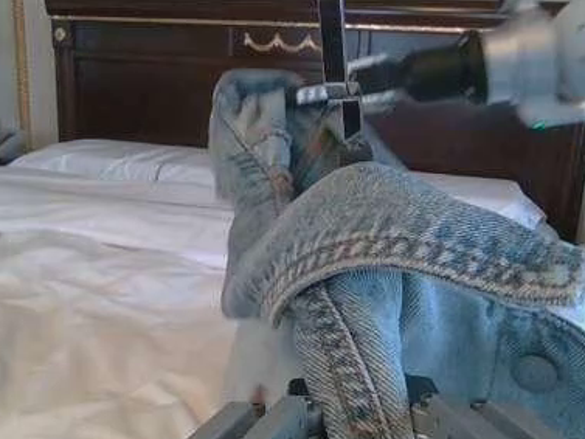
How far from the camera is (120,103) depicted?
2357 millimetres

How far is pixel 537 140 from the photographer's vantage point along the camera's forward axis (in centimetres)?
185.4

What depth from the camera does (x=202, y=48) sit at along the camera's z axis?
2189 mm

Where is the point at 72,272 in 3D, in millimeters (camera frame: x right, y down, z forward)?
(-348, 84, 984)

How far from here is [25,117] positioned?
8.490 feet

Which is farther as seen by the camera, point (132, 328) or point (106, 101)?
point (106, 101)

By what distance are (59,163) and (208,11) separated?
0.716m

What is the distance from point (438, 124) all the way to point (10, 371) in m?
1.562

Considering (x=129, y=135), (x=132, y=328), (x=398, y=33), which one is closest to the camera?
(x=132, y=328)

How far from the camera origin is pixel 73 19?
2.340 metres

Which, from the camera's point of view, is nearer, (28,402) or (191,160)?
(28,402)

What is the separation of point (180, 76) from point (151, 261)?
133.4 cm

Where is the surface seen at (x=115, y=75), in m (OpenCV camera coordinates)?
(-0.657, -0.536, 2.341)

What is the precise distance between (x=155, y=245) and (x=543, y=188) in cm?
127.7

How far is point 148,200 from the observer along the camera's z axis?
50.96 inches

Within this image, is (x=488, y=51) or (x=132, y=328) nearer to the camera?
(x=488, y=51)

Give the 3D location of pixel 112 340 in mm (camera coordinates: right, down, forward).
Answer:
(-226, 152, 773)

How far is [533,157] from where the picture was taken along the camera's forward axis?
1.861 metres

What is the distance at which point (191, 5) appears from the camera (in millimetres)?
2160

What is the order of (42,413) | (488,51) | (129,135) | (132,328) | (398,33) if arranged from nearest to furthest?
1. (488,51)
2. (42,413)
3. (132,328)
4. (398,33)
5. (129,135)

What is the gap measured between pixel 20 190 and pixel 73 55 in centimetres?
117.0

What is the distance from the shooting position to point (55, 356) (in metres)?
0.719

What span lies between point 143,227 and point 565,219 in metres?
1.323
